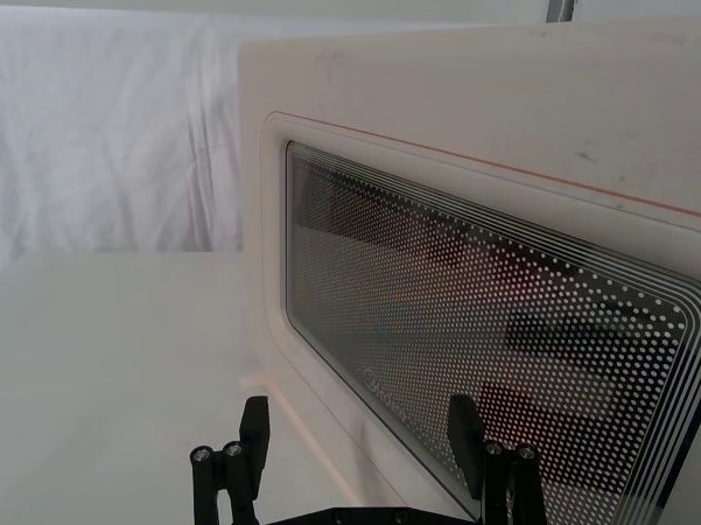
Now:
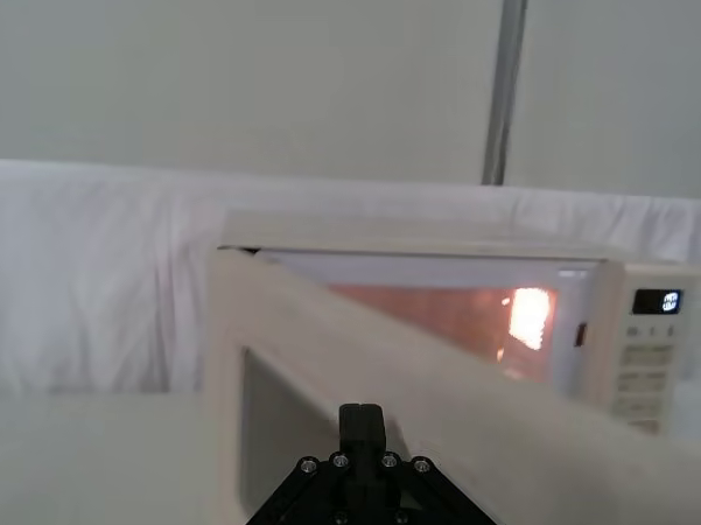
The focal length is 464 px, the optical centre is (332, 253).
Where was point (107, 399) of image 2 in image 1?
[151, 257]
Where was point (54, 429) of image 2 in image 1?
[102, 280]
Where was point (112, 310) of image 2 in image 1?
[149, 171]
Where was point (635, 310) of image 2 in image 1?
out of view
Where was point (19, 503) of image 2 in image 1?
[74, 335]
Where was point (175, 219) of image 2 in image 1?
[206, 69]
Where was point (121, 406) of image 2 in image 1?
[165, 262]
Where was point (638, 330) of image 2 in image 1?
out of view
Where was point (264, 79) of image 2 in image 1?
out of view
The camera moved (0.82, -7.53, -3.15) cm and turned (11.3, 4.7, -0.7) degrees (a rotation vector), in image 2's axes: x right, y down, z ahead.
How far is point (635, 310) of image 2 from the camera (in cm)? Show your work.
In image 1: out of view, so can't triangulate
Depth by eye ≈ 41.2 cm
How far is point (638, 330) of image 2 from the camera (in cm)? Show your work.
In image 1: out of view, so can't triangulate
Depth by eye ≈ 41.7 cm
